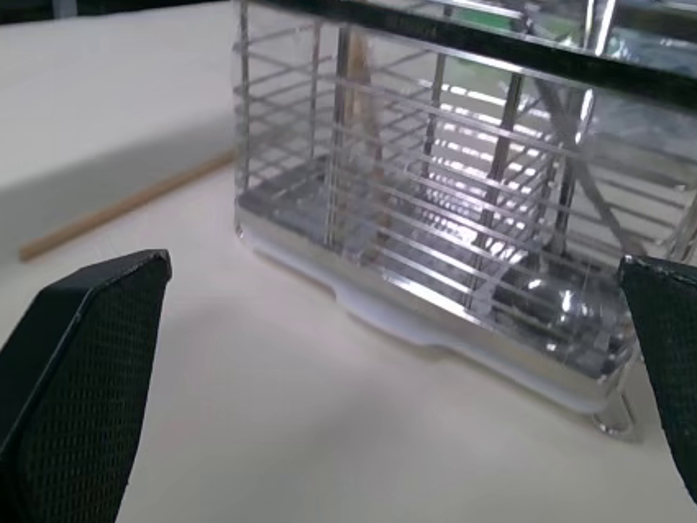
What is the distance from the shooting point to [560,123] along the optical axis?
0.223 m

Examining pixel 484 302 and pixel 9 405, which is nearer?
pixel 9 405

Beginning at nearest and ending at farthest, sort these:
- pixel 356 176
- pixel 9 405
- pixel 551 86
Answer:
1. pixel 9 405
2. pixel 551 86
3. pixel 356 176

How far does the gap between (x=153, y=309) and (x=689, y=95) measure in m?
0.170

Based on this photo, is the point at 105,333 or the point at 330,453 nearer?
the point at 105,333

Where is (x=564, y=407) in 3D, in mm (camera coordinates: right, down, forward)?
(89, 60, 275)

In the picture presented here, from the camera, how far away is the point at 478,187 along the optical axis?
0.262m

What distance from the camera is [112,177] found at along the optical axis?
16.05 inches

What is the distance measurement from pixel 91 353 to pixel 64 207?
0.337 meters

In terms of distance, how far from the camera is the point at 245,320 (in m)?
0.305

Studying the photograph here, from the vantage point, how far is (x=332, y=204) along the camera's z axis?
297 mm

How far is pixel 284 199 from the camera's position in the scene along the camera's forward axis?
1.036 ft

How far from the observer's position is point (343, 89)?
0.876 feet

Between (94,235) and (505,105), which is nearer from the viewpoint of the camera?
(505,105)

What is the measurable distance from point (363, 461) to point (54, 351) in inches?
7.58

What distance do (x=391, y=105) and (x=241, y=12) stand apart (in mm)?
79

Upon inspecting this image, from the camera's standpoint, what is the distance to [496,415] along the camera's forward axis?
269 mm

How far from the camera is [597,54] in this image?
19.7 cm

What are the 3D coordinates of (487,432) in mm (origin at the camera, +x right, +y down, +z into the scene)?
(54, 67, 260)

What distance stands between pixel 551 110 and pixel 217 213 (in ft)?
0.725

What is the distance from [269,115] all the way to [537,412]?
0.578ft

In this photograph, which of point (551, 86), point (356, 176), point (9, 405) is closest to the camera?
point (9, 405)

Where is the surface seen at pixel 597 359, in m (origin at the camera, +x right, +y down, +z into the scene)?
(0.095, 0.038, 0.256)
